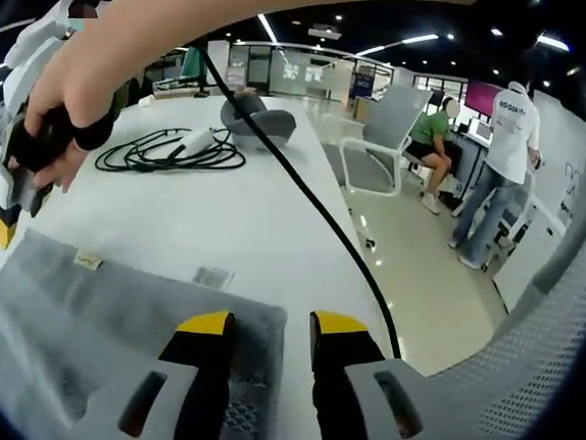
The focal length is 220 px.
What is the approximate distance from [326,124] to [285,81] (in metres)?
4.748

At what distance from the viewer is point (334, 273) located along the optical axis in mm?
176

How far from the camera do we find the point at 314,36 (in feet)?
14.025

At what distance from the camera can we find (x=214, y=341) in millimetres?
78

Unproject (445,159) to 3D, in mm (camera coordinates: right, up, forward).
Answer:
(1643, 626, 1830)

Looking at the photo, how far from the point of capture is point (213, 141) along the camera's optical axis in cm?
34.3

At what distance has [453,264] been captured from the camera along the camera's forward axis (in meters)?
1.389

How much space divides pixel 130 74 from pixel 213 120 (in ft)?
1.869

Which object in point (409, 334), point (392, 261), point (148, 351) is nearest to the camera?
point (148, 351)

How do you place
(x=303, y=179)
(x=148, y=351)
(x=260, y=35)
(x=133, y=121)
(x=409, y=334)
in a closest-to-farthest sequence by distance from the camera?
(x=148, y=351) < (x=303, y=179) < (x=133, y=121) < (x=409, y=334) < (x=260, y=35)

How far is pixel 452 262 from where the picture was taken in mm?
1411

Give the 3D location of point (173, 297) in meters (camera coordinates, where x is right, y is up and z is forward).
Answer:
(-0.085, -0.056, 0.131)

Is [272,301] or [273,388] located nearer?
[273,388]

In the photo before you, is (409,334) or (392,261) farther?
(392,261)

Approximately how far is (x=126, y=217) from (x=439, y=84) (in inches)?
268.88

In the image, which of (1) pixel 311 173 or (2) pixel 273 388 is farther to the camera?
(1) pixel 311 173

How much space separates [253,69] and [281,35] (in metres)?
1.298

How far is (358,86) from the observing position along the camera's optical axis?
194.37 inches

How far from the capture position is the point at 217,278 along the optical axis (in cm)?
15.4

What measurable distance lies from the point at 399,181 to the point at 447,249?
1108 mm

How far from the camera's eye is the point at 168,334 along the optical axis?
0.109m

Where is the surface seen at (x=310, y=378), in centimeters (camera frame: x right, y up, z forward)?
(1.2, -9.4, 10.4)

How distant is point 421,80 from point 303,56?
3.591 m
